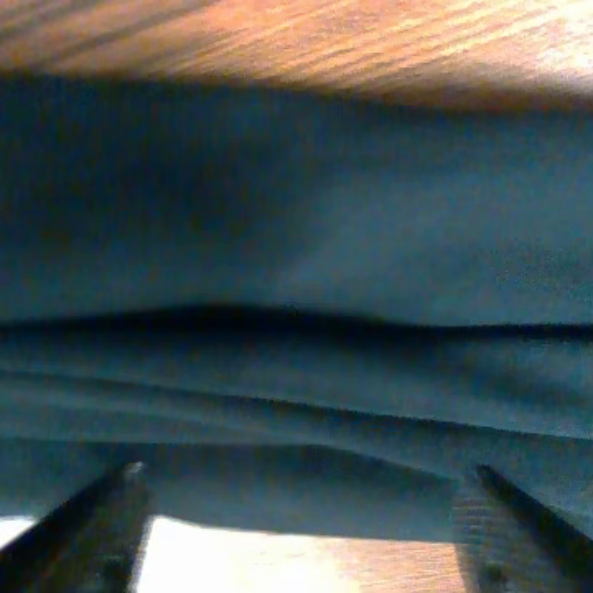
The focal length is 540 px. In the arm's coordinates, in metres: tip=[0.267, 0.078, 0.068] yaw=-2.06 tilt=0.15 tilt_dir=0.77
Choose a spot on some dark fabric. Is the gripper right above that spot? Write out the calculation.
Dark fabric: at (219, 279)
Where the gripper would land: (329, 359)
Gap right in the picture ≈ -0.030 m
Gap up in the picture ≈ 0.020 m
Picture right, in the arm's axes = (cos(yaw), sin(yaw)) = (cos(-2.06), sin(-2.06)) = (-0.470, -0.883)
Picture up, in the arm's axes = (-sin(yaw), cos(yaw)) = (0.883, -0.470)
Move = gap right * picture right + gap up * picture up = -0.030 * (-0.470, -0.883) + 0.020 * (0.883, -0.470) = (0.032, 0.017) m
Goal = tip + move = (0.267, 0.078) + (0.032, 0.017) = (0.299, 0.095) m
Distance to move = sqrt(0.032^2 + 0.017^2) = 0.036 m
Lined up (within 0.02 m)? 0.036 >= 0.02, so no
